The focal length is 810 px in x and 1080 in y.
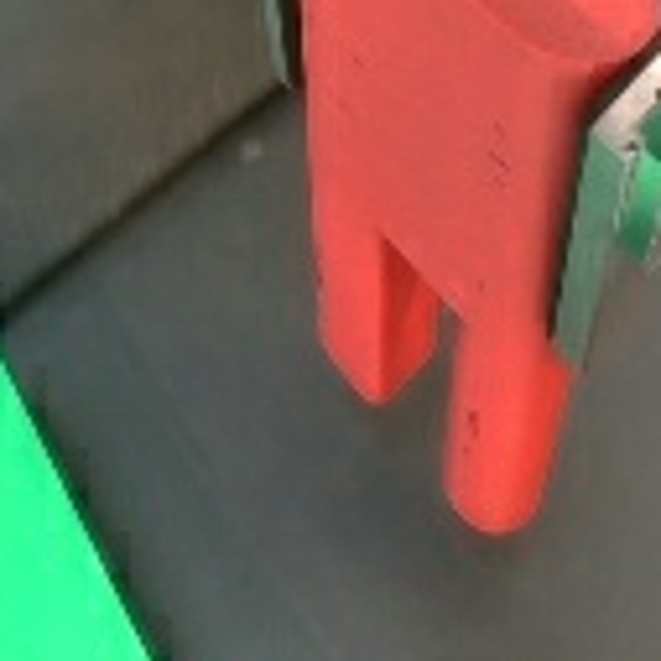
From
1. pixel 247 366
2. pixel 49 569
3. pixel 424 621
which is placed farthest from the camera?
pixel 247 366

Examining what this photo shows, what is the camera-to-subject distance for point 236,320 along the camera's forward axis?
24.7 centimetres

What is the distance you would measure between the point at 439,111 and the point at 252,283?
0.429 feet

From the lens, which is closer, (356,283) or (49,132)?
(356,283)

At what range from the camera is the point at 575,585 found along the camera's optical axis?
200mm

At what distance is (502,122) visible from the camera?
11.8 centimetres

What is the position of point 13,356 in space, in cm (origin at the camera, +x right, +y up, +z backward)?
(-9.3, -0.6, -25.0)

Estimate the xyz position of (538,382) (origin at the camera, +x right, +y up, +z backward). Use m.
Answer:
(0.040, -0.007, -0.153)

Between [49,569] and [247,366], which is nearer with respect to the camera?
[49,569]

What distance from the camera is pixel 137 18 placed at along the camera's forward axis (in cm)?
26.0

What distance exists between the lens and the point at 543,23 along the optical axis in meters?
0.109

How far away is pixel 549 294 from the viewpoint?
13.6 cm

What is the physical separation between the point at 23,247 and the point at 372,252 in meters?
0.128

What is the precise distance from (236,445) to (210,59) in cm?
10.0

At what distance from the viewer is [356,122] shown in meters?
0.150

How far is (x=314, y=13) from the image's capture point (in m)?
0.145

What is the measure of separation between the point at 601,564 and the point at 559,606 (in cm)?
1.4

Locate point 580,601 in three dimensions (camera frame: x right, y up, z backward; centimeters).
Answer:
(6.3, -5.1, -19.8)

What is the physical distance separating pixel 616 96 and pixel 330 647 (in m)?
0.130

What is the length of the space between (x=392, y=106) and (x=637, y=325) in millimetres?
126

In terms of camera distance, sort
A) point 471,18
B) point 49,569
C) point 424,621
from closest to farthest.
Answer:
point 471,18, point 49,569, point 424,621

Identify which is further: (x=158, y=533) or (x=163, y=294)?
(x=163, y=294)

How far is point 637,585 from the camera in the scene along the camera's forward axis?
0.651 ft
